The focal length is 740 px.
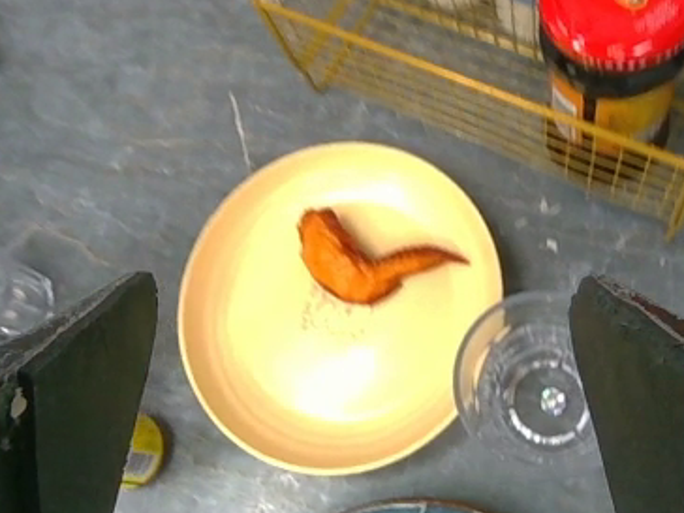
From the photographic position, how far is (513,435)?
1.361 ft

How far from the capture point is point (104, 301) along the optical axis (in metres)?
0.13

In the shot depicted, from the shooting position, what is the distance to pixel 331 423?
0.44m

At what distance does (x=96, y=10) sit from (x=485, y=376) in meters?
0.44

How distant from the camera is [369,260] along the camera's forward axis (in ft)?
1.47

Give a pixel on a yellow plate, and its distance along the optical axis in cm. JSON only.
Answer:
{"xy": [280, 378], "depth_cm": 45.9}

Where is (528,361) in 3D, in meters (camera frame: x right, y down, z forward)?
(0.107, 0.060, 0.421)

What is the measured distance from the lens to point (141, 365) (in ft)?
0.47

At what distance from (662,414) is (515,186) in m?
0.36

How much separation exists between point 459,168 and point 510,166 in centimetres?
3.2

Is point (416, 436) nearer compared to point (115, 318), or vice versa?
point (115, 318)

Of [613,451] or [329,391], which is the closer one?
[613,451]

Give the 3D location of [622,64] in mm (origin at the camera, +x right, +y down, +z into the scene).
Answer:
(111, -75, 280)

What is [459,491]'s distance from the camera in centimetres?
41.5

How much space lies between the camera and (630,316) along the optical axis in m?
0.12

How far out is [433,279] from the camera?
1.468ft

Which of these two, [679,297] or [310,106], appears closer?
[679,297]

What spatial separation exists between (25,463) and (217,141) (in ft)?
1.47

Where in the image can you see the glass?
(532, 380)
